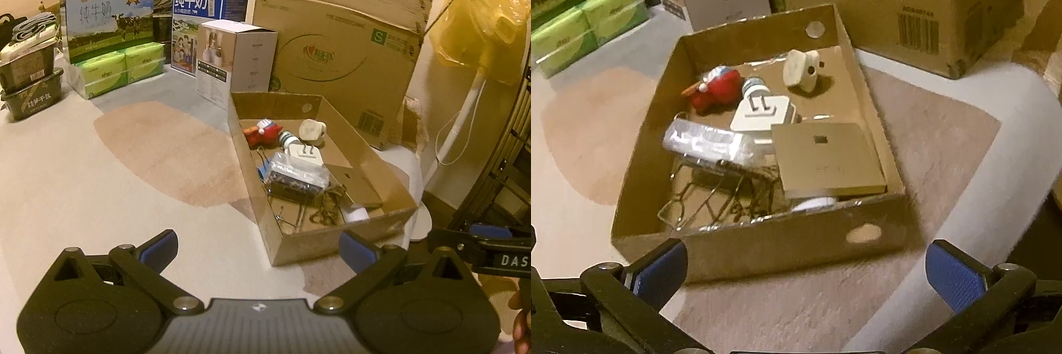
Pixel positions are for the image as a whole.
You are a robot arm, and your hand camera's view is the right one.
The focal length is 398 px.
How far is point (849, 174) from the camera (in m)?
0.324
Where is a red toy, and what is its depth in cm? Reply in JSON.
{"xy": [715, 91], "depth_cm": 43.7}
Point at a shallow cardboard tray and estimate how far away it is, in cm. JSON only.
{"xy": [754, 249], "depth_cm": 26.5}
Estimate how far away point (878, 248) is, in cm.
27.8
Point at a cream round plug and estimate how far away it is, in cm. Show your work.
Pixel: (803, 65)
Edges: (799, 89), (802, 52)
Size in the image = sqrt((802 - 799)^2 + (89 - 52)^2) = 37 px
True size ≈ 4.1 cm
Distance = focal length * true size / size in the image = 398 * 4.1 / 37 = 44.1 cm
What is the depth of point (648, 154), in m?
0.348
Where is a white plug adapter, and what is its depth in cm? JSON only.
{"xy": [763, 115], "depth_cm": 39.1}
